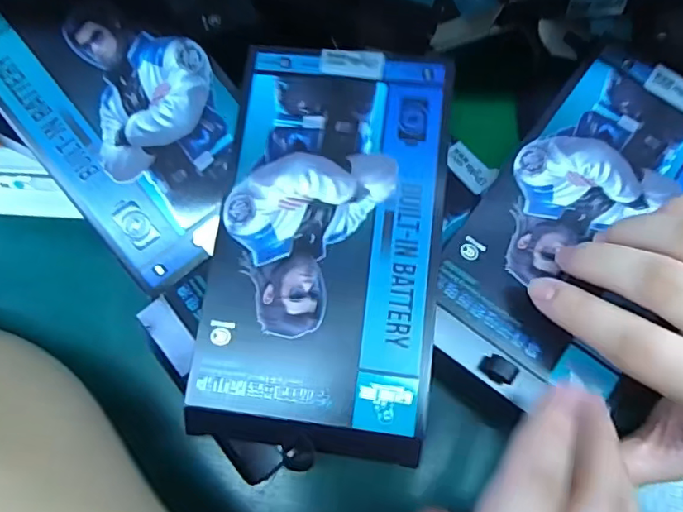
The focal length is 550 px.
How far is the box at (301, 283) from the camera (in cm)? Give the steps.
Edge pixels: (350, 52), (298, 448)
Real size ≈ 16.7 cm
Size in pixels = √((350 − 298)² + (448 − 52)²) = 399 px
Depth = focal length × real size ÷ size in pixels = 550 × 16.7 ÷ 399 = 23.0 cm
